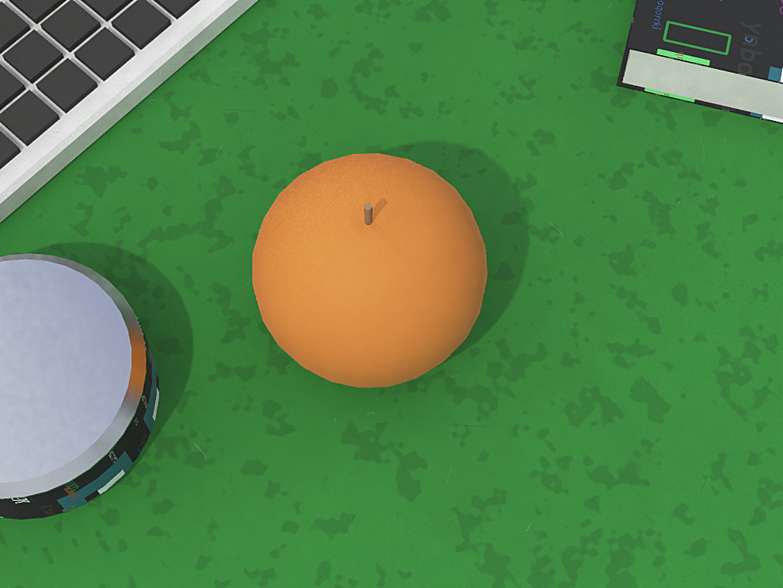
**What's the straight distance from the spot at <62, 260> over to the spot at <76, 414>?
(1) 2.5cm (2) 3.7cm (3) 8.4cm (4) 5.6cm**
(4) 5.6cm

**Range to the spot at <76, 414>?
(1) 19.6cm (2) 41.5cm**
(2) 41.5cm

**Need depth of the spot at <368, 407> from the camera.
(1) 45.3cm (2) 82.8cm**
(1) 45.3cm

**How far is the spot at <62, 260> from me, looking through this camera?
(1) 43.9cm (2) 23.6cm (3) 82.0cm**
(1) 43.9cm

**Depth estimate for the spot at <378, 341>, please.
(1) 25.6cm (2) 40.4cm (3) 10.3cm (4) 16.2cm**
(2) 40.4cm

**How far off is the spot at <225, 4> from whoever took this picture?
(1) 211.5cm (2) 50.5cm (3) 103.3cm**
(2) 50.5cm

**How far back from the lens is the spot at <353, 416>?
(1) 20.9cm (2) 9.6cm (3) 45.2cm (4) 4.4cm**
(3) 45.2cm

